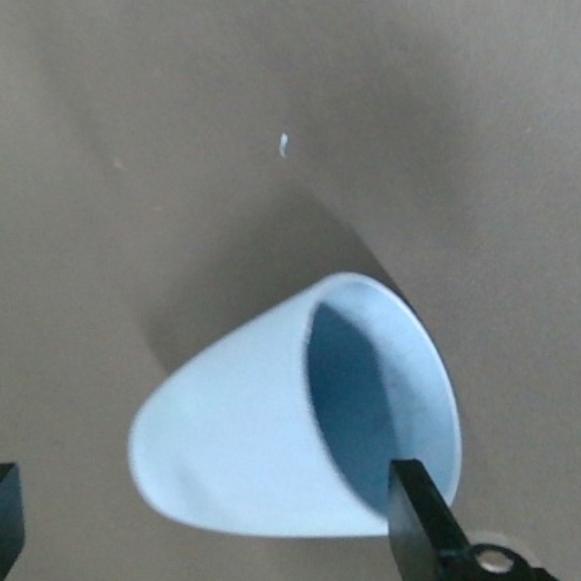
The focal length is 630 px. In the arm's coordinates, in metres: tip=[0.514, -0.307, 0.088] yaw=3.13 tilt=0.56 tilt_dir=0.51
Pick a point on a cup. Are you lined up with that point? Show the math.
Cup: pixel (271, 435)
Where the gripper would land: (254, 445)
Error right in the image ~ 0.006 m
Error up in the image ~ 0.006 m
Image right, in the arm's axes = (cos(yaw), sin(yaw)) = (cos(3.13), sin(3.13)) = (-1.000, 0.012)
Image up, in the arm's axes = (-sin(yaw), cos(yaw)) = (-0.012, -1.000)
Move = error right * image right + error up * image up = 0.006 * (-1.000, 0.012) + 0.006 * (-0.012, -1.000) = (-0.006, -0.006) m
New position = tip + move = (0.514, -0.307) + (-0.006, -0.006) = (0.508, -0.313) m
Length of the move = sqrt((-0.006)**2 + (-0.006)**2) = 0.008 m
Lined up (within 0.02 m)? 0.008 < 0.02, so yes
